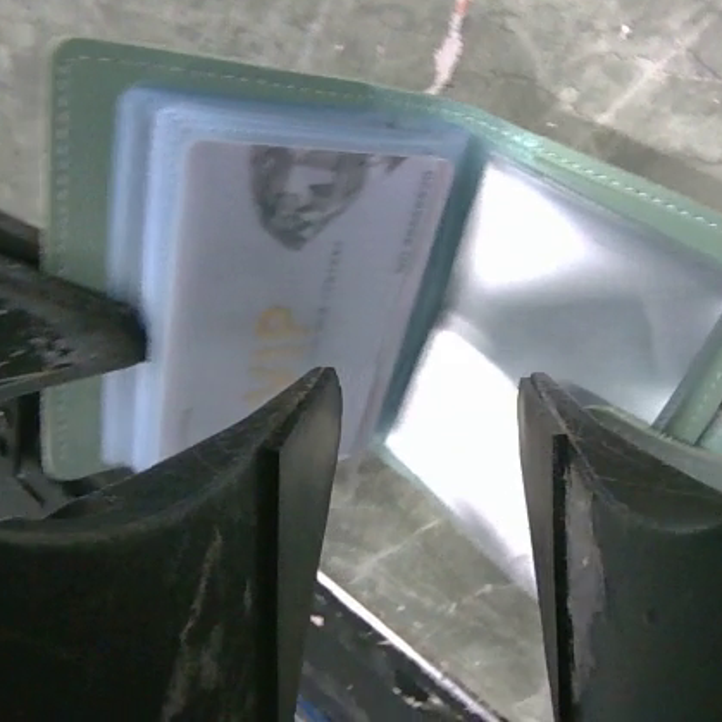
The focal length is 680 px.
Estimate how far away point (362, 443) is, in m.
0.189
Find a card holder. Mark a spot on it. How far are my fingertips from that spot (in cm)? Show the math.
Where the fingertips would meet: at (439, 380), depth ~ 14.9 cm
Card holder: at (562, 266), depth ~ 15.7 cm
Forward = object depth - fingertip depth = 15.7 - 14.9 = 0.8 cm
Right of the fingertips ~ 2.8 cm
Down from the fingertips ~ -2.5 cm
Distance = sqrt(forward**2 + right**2 + down**2) = sqrt(0.8**2 + 2.8**2 + (-2.5)**2) = 3.8 cm
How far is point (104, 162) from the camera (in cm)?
12.3
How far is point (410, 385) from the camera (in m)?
0.189
